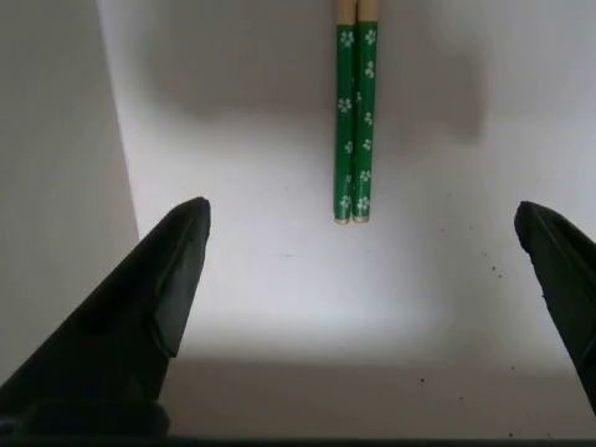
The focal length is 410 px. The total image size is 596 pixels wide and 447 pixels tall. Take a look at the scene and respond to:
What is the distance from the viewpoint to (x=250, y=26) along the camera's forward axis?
145mm

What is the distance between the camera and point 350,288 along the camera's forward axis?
0.190 meters

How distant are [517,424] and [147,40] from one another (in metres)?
0.258

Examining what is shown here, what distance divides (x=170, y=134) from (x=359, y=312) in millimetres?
115

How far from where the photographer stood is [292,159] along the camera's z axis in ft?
0.543

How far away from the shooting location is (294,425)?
230 mm

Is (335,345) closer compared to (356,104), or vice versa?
(356,104)

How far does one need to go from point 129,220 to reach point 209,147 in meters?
0.047

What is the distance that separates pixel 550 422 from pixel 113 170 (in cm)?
25.4

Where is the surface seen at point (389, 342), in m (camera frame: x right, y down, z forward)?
(0.046, 0.059, 0.200)

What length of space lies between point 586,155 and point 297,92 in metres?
0.121

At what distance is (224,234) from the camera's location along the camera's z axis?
0.182 meters

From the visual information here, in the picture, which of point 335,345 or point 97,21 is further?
point 335,345

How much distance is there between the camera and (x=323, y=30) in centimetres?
14.4

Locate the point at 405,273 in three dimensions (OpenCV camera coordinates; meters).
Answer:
(0.050, 0.023, 0.185)

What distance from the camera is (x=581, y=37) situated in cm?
14.0

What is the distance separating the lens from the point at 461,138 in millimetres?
158

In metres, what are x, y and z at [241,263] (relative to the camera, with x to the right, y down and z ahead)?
(-0.025, 0.018, 0.189)

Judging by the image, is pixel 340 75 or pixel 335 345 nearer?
pixel 340 75

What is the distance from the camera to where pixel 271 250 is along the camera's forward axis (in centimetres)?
18.5

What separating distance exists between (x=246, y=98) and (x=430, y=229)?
9.4 cm
